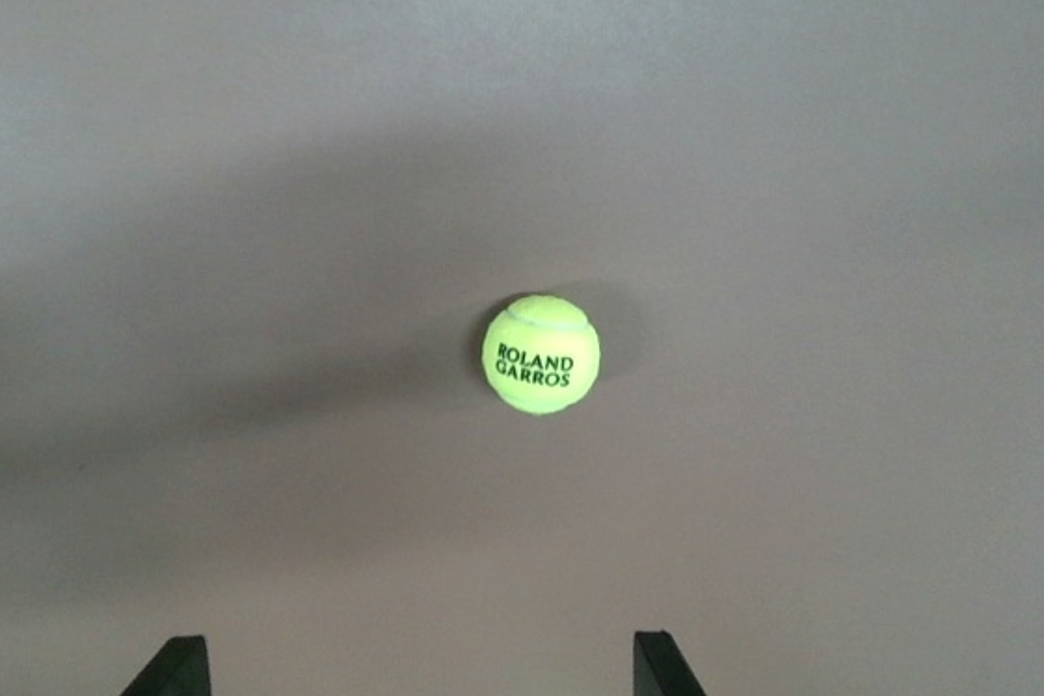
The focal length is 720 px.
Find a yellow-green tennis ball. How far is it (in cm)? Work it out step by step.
Position in the image: (542, 352)
Edge pixels: (540, 294), (540, 414)
Size in pixels = 414 - 294 = 120 px
Actual size ≈ 6.8 cm
Depth = focal length × actual size / size in pixels = 720 × 6.8 / 120 = 40.8 cm
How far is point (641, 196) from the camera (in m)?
0.417
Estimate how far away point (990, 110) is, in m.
0.399
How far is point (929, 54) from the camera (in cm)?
38.7
